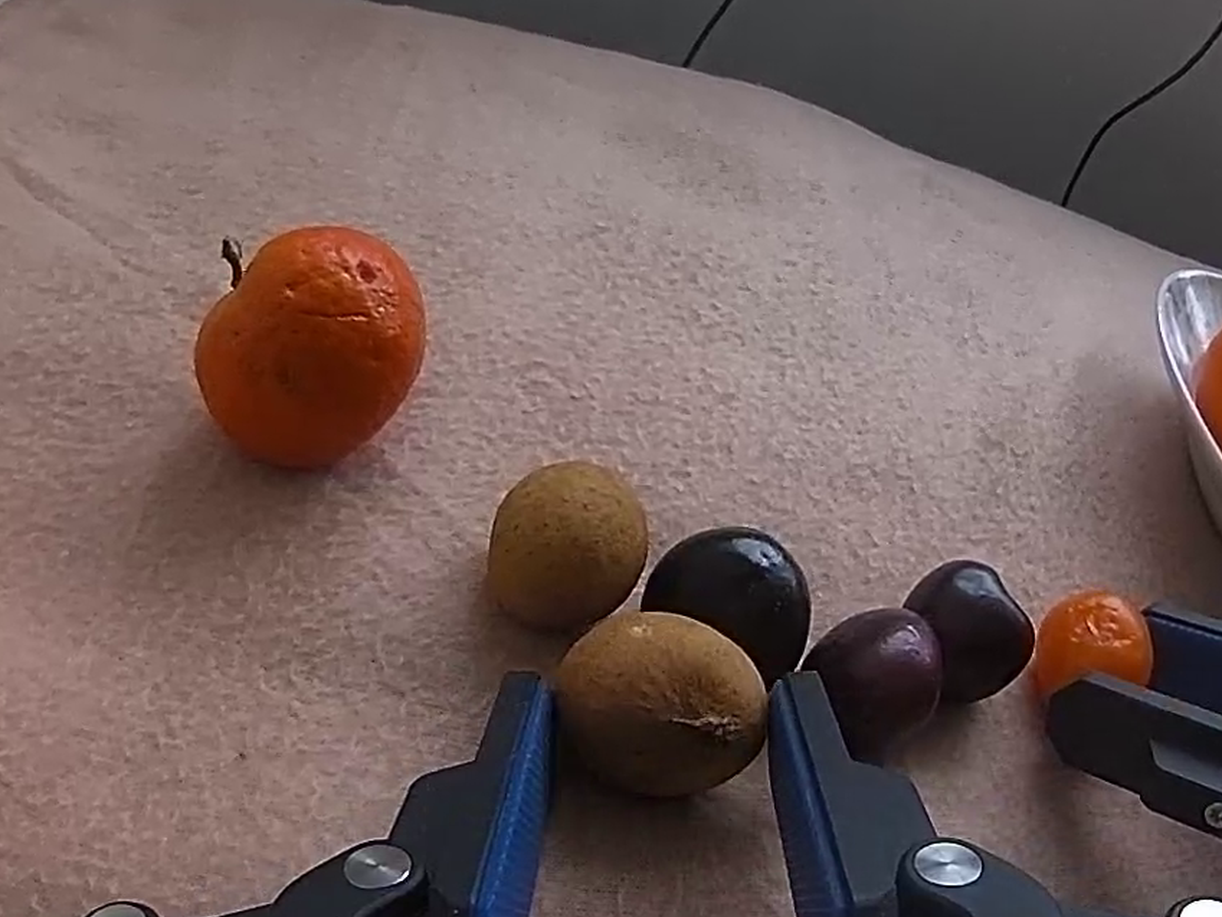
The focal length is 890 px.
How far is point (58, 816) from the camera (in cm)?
9.2
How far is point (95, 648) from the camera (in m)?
0.110
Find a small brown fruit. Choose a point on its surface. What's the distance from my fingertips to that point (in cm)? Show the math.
Where the fingertips would meet: at (661, 702), depth ≈ 13.1 cm
Small brown fruit: at (659, 706), depth ≈ 11.4 cm
Forward = object depth - fingertip depth = 11.4 - 13.1 = -1.7 cm
Right of the fingertips ≈ 0.0 cm
Down from the fingertips ≈ -0.4 cm
Total distance = √(forward² + right² + down²) = √((-1.7)² + 0.0² + (-0.4)²) = 1.7 cm
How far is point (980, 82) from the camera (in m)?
0.426
